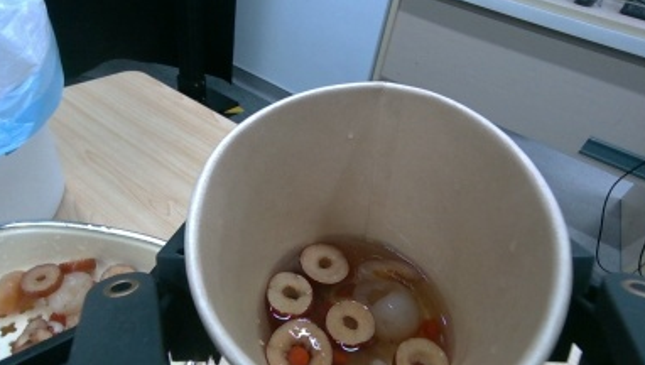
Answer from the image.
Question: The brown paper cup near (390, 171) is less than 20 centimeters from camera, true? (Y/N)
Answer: Y

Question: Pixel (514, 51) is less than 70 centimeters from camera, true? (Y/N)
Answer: N

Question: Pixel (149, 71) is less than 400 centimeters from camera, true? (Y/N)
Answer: Y

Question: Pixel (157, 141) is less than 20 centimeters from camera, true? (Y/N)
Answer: N

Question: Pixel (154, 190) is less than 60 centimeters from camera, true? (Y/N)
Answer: Y

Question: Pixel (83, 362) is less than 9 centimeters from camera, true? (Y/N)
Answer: Y

